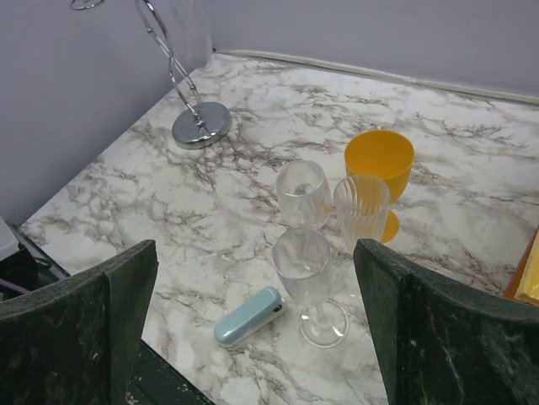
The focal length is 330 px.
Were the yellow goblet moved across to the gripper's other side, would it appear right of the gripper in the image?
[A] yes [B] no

B

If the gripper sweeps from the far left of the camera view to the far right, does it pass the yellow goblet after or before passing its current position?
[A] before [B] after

B

